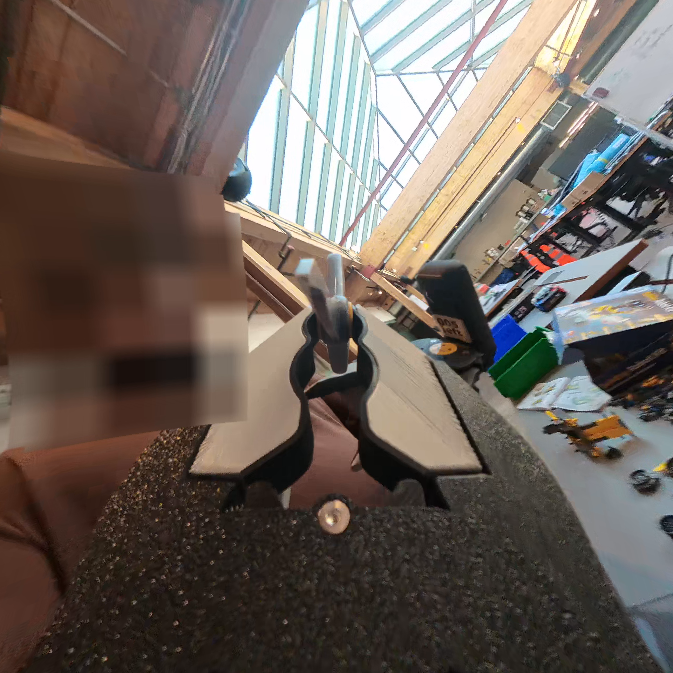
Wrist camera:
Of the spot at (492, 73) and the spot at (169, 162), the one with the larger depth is the spot at (492, 73).
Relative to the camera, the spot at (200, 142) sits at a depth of 6 ft.
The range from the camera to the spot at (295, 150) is 16 ft.
